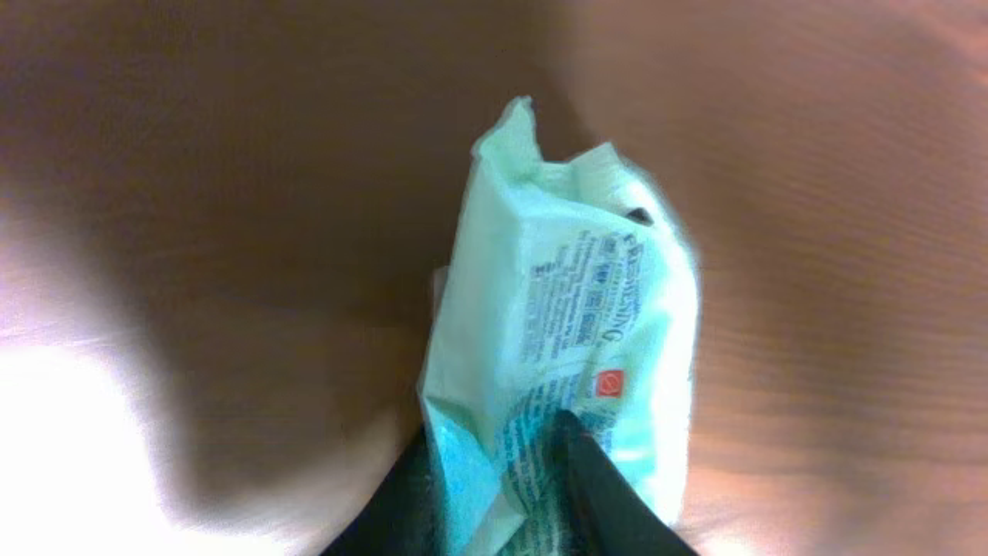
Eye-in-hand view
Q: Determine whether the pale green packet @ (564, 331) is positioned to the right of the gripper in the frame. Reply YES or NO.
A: YES
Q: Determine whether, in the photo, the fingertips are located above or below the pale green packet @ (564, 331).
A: below
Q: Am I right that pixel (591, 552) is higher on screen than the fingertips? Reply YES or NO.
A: NO
